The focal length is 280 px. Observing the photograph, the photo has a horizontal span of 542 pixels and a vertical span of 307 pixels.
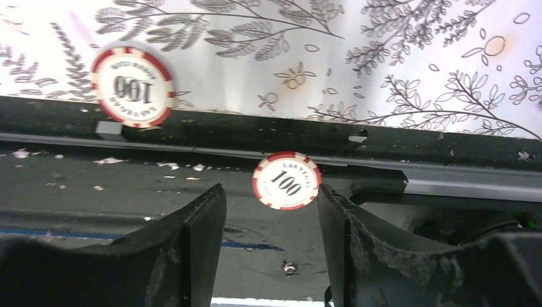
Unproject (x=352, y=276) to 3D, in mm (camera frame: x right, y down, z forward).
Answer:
(25, 38, 87)

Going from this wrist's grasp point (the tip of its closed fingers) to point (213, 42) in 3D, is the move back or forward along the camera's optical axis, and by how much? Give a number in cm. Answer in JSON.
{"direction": "back", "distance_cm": 2.1}

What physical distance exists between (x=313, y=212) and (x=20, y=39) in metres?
0.175

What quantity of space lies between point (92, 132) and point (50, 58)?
0.050m

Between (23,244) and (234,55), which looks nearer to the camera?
(23,244)

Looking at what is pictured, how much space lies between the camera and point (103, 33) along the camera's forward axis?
125 millimetres

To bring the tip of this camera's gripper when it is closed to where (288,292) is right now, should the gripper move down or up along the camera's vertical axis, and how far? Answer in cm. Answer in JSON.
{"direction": "down", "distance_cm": 8.6}

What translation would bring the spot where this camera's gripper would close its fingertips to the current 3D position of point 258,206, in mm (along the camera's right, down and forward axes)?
(-9, 13, 25)

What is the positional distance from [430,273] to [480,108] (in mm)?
136

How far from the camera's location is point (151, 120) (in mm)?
144

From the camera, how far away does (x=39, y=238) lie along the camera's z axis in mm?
181

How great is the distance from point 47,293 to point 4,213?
0.653ft

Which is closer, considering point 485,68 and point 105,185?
point 485,68

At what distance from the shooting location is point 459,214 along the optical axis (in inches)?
6.63

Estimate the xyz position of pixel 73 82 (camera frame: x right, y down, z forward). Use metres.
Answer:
(-0.100, -0.037, 0.136)

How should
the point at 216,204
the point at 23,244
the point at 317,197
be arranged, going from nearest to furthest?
the point at 23,244
the point at 216,204
the point at 317,197

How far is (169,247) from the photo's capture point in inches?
2.79

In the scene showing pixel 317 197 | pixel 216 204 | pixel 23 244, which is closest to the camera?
pixel 23 244

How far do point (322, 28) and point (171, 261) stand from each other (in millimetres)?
113

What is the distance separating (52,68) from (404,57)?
0.560 feet

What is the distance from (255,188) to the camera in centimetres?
15.1

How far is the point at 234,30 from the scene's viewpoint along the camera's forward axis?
126mm

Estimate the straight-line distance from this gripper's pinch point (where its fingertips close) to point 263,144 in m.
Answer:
0.036

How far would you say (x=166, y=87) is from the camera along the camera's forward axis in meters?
0.136

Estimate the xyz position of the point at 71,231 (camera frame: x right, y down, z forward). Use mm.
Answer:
(-135, 50, 183)

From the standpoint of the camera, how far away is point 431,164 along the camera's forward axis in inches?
7.16
